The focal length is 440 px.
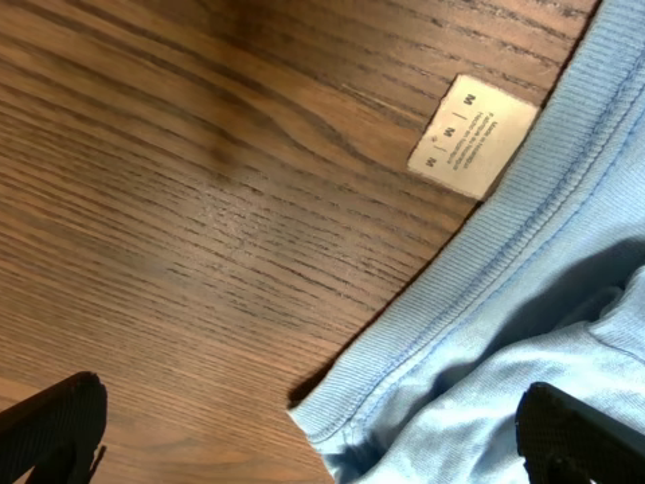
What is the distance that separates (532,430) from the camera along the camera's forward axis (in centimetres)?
9.0

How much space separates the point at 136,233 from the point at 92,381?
5.4 centimetres

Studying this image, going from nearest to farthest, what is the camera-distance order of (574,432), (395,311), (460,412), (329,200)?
1. (574,432)
2. (329,200)
3. (395,311)
4. (460,412)

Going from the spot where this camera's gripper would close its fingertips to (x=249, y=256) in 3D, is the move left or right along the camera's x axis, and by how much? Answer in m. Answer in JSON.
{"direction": "left", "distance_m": 0.020}

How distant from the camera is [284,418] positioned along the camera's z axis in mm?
178

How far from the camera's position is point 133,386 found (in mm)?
174

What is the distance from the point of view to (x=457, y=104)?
0.348 feet

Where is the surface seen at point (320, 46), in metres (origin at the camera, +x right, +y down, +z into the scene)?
(-0.001, -0.045, 0.101)

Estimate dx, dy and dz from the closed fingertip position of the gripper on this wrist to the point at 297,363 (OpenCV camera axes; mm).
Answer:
(-7, 11, 65)

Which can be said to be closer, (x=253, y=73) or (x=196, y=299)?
(x=253, y=73)

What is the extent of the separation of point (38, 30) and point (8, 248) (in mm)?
72

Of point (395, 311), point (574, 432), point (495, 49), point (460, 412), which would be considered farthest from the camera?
point (460, 412)

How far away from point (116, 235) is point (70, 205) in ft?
0.051

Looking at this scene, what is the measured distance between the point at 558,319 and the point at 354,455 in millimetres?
102

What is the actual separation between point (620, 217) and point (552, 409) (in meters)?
0.065

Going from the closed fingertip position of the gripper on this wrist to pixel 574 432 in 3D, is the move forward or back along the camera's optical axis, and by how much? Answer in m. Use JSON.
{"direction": "back", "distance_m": 0.019}

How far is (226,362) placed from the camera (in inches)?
6.38

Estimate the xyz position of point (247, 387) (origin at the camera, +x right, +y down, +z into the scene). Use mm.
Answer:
(-29, 57, 169)

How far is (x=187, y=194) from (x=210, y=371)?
0.075m

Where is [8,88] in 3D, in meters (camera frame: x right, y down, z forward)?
(-0.081, -0.040, 0.110)

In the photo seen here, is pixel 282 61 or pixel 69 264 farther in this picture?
pixel 69 264

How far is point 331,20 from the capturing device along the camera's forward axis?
0.321 feet

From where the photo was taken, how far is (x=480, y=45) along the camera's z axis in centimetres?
9.9

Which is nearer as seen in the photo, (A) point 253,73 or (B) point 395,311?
(A) point 253,73

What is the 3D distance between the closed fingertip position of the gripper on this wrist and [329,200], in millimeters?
53

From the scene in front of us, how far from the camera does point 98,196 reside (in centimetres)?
12.7

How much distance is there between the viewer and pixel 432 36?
0.323ft
